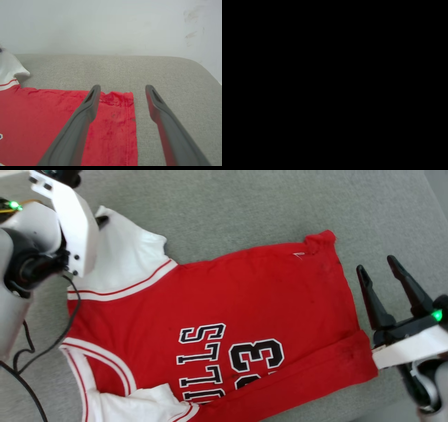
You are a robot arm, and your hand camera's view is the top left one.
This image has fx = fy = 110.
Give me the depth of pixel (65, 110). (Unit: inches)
8.8 in.
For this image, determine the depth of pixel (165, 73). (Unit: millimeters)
312 mm.
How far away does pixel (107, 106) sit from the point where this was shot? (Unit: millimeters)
214 mm.
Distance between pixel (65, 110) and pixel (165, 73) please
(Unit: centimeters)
27.2 cm.
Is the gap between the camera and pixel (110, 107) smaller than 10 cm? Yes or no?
No.
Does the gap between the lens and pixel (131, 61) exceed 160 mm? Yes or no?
Yes.
